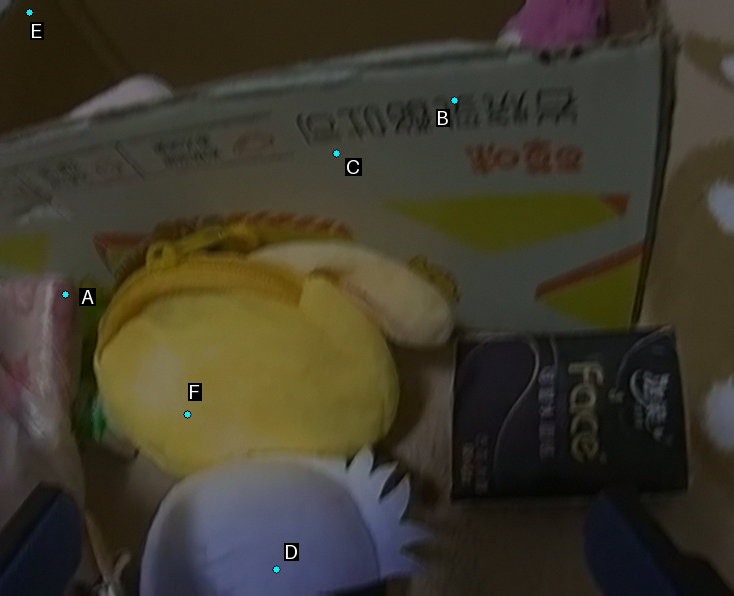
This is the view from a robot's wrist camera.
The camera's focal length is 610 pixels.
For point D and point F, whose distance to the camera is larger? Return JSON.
{"value": "point F"}
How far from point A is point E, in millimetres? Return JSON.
{"value_mm": 151}
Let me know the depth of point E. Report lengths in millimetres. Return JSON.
{"value_mm": 230}
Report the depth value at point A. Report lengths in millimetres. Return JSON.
{"value_mm": 185}
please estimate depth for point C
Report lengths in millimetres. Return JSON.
{"value_mm": 131}
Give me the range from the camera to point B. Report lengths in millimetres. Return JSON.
{"value_mm": 112}
